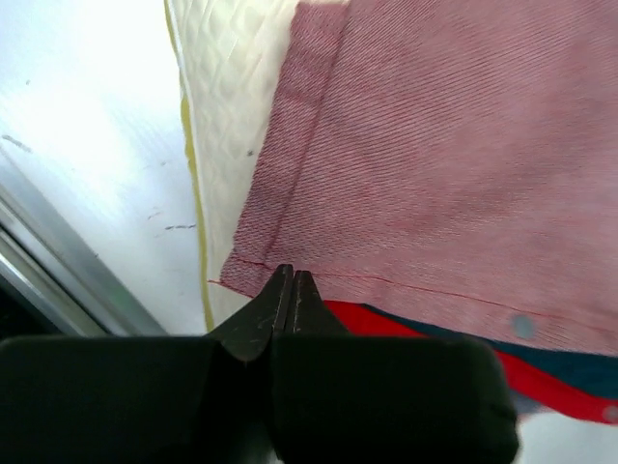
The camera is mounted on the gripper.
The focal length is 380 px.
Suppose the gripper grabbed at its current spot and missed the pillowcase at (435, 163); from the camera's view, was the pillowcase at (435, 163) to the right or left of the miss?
right
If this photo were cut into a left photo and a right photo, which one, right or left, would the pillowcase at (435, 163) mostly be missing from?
left
